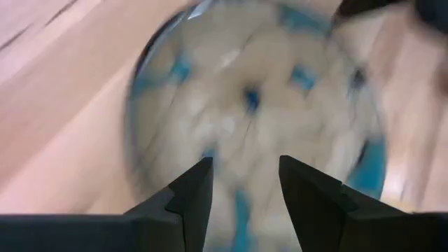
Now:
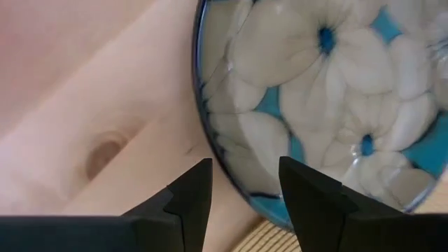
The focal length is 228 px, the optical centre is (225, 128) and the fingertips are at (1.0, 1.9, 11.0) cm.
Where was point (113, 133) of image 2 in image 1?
[71, 206]
